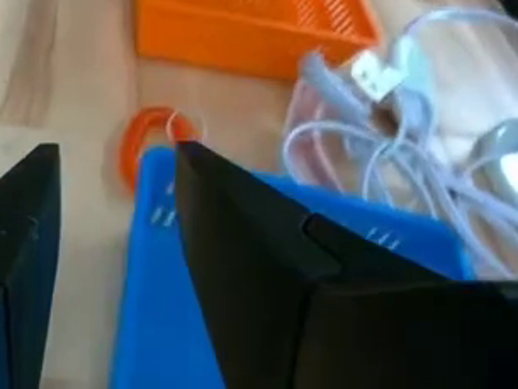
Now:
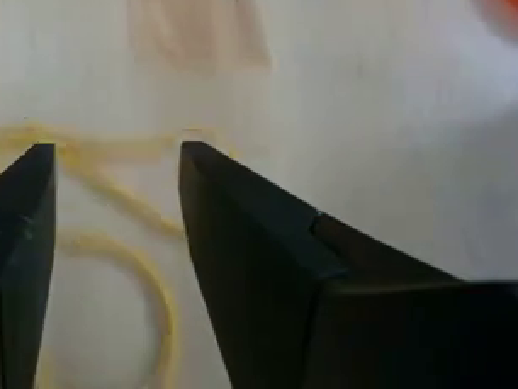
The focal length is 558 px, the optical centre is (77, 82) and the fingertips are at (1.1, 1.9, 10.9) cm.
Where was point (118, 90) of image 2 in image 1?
out of view
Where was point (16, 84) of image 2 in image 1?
out of view
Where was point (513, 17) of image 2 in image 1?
[121, 190]
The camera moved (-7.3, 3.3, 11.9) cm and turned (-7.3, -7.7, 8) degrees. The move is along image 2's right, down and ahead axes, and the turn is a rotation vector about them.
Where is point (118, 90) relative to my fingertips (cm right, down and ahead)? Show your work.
Match in image 1: out of view, so can't triangulate
Depth ~ 16.7 cm
Right of the camera = (x - centre x) * depth / focal length = (118 - 77) * 16.7 / 558 = 1.2 cm
Down from the camera = (y - centre y) * depth / focal length = (90 - 82) * 16.7 / 558 = 0.2 cm
From the fingertips = (right, down, depth) - fingertips = (1.2, 0.2, 16.7) - (1.1, 1.9, 10.9) = (0.1, -1.7, 5.8) cm
If I closed now, would that point be between the fingertips? no
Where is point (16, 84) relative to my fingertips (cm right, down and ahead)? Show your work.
Match in image 1: out of view, so can't triangulate
Depth ~ 16.9 cm
Right of the camera = (x - centre x) * depth / focal length = (16 - 77) * 16.9 / 558 = -1.8 cm
Down from the camera = (y - centre y) * depth / focal length = (84 - 82) * 16.9 / 558 = 0.1 cm
From the fingertips = (right, down, depth) - fingertips = (-1.8, 0.1, 16.9) - (1.1, 1.9, 10.9) = (-2.9, -1.8, 6.0) cm
If I closed now, would that point be between the fingertips? no
